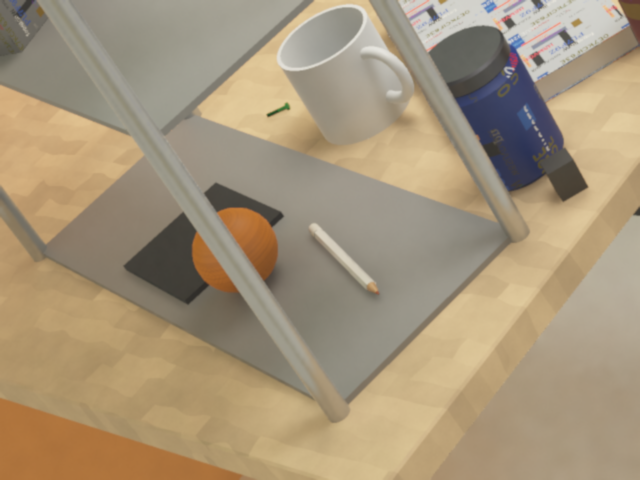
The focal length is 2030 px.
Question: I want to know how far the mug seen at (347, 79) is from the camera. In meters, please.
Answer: roughly 1.65 m

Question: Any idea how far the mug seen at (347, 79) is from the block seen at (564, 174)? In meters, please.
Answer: roughly 0.25 m

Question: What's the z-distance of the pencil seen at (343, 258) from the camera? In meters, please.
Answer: roughly 1.54 m

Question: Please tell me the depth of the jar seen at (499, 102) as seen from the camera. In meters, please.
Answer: roughly 1.47 m

